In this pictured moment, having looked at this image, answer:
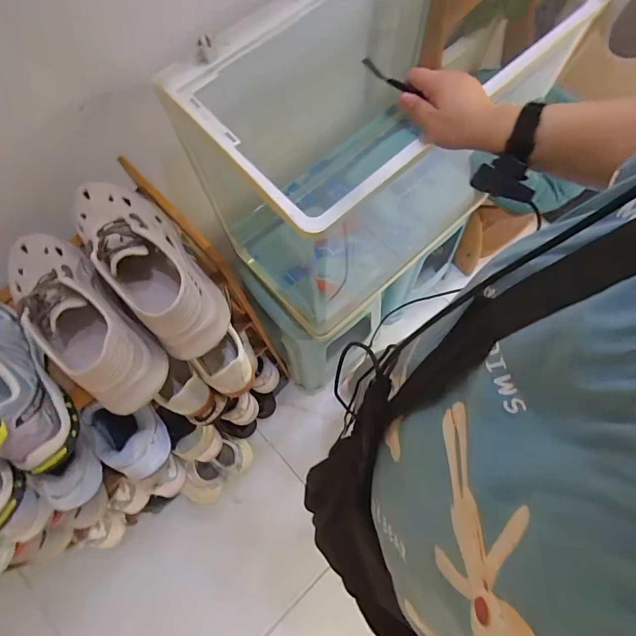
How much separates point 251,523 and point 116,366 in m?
0.946

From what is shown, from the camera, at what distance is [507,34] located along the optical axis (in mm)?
1214

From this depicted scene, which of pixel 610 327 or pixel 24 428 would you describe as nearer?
pixel 610 327

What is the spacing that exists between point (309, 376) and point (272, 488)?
373 millimetres

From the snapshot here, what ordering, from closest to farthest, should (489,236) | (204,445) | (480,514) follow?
1. (480,514)
2. (204,445)
3. (489,236)

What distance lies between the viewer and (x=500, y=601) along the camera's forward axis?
19.0 centimetres

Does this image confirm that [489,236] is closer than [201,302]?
No

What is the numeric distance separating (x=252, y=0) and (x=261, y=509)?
1.430 m

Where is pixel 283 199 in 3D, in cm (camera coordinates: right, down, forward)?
(-4.3, -14.5, 47.0)

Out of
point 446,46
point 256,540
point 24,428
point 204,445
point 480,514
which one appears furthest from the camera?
point 256,540

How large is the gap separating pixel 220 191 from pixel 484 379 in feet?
2.559

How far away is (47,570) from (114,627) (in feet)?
0.979

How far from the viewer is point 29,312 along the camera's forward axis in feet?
1.479

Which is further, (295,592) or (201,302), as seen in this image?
(295,592)

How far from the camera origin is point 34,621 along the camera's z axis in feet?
4.148

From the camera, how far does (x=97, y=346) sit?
54.5 cm

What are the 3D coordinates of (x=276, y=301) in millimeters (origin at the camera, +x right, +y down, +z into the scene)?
(-100, -40, 931)

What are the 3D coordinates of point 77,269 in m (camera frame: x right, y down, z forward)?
(-0.329, -0.066, 0.526)

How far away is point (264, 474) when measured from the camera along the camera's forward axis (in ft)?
4.051

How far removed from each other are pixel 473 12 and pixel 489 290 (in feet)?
3.606

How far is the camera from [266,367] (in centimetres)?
101.7

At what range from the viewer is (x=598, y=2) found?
21.71 inches

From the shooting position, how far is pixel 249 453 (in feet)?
3.906
